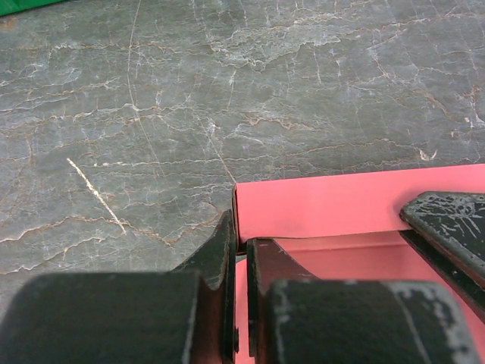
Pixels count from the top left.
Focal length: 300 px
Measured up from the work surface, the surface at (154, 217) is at 0 inches.
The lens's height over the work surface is 7 inches.
